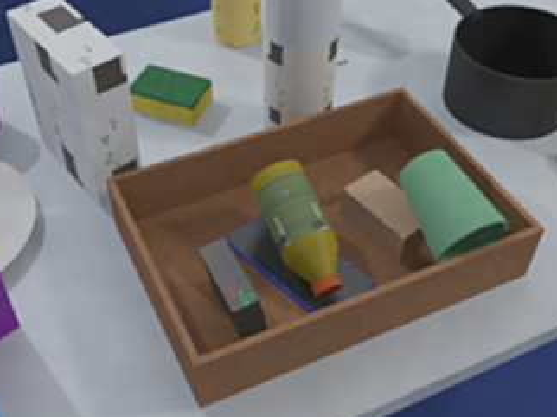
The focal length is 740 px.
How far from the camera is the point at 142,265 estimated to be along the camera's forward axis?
29.35 inches

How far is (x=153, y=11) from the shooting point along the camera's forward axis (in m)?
2.41

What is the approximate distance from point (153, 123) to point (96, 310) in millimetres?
306

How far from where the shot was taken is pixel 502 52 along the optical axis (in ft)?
3.50

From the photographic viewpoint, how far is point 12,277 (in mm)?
798

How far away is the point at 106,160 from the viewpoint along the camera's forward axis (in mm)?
831

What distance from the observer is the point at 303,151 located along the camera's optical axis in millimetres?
909

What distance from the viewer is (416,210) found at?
776 mm

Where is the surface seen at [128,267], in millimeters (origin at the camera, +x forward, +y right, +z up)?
(812, -166, -65)

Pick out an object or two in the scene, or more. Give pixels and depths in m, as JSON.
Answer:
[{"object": "box", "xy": [234, 289], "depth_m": 0.701}, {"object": "bottle", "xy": [301, 14], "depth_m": 0.804}]

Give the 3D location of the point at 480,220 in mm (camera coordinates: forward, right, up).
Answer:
(730, 193, -12)

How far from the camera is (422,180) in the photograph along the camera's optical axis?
767 millimetres

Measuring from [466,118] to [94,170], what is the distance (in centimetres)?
48.1
